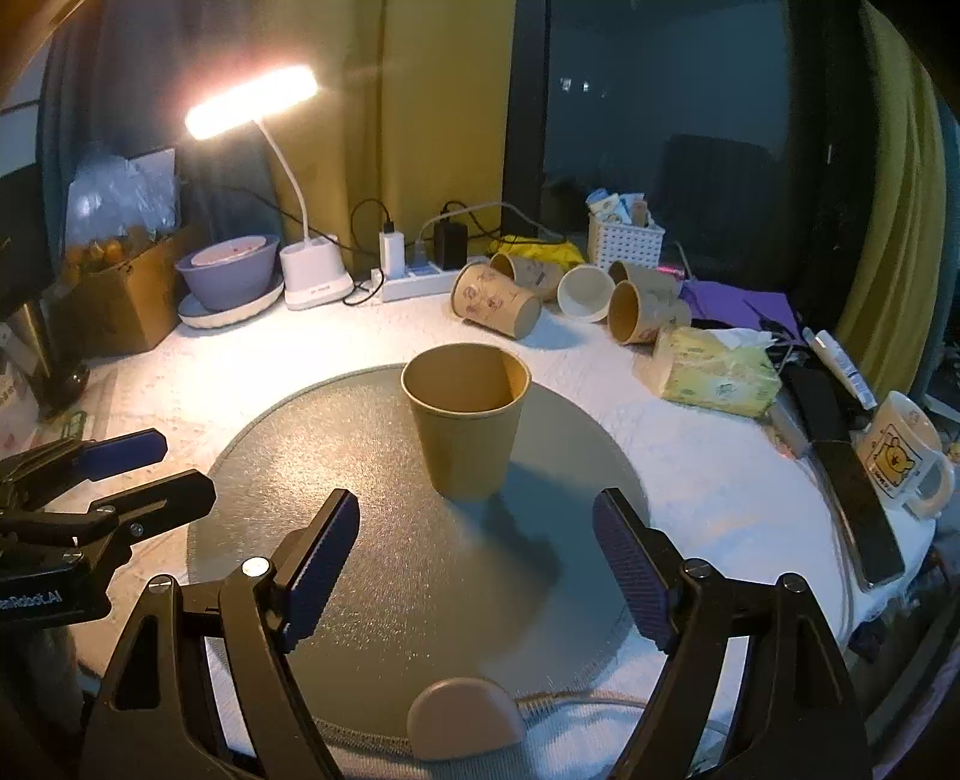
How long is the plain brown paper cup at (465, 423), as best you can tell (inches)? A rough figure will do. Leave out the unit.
4
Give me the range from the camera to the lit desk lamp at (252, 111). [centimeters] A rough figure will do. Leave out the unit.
26
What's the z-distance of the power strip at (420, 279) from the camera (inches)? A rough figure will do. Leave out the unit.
19
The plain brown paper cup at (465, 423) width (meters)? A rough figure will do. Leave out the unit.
0.06
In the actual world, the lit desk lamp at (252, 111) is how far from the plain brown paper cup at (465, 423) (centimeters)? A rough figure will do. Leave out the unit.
40
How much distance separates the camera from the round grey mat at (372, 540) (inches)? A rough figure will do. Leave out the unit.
8
